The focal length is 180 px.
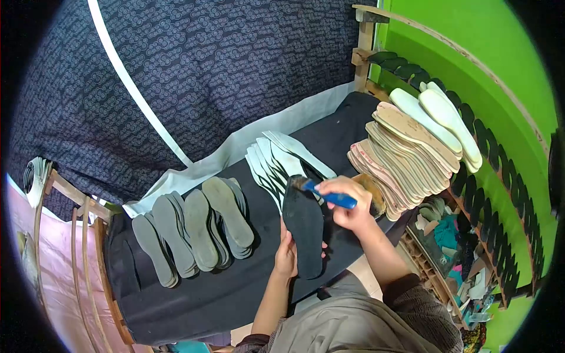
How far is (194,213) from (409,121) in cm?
60.6

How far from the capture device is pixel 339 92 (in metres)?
0.90

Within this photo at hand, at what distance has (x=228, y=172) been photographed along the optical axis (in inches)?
22.64

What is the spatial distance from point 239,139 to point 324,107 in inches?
18.55

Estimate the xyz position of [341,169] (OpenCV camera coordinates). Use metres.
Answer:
(0.179, -0.015, 0.580)

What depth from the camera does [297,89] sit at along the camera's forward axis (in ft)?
2.41

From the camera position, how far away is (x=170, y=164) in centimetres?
60.7

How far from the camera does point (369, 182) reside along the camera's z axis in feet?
1.53

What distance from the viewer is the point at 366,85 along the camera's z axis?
0.81 meters

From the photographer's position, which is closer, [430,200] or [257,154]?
[257,154]

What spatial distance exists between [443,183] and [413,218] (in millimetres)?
484

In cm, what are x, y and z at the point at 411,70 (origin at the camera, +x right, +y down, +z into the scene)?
(50.6, -42.2, 51.2)

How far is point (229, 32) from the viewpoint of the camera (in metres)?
0.41

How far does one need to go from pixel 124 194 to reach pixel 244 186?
0.53 metres

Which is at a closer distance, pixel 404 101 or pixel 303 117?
pixel 404 101

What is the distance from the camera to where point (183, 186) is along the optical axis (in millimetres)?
733

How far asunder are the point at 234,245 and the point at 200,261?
0.10 meters

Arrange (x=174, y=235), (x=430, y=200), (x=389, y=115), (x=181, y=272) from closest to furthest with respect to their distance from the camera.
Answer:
(x=389, y=115) < (x=181, y=272) < (x=174, y=235) < (x=430, y=200)

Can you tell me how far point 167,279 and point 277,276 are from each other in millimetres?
332

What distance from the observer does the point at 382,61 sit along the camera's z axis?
0.54m

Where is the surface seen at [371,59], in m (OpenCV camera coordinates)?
(0.343, -0.464, 0.567)

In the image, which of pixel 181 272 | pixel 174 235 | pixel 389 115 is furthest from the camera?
pixel 174 235
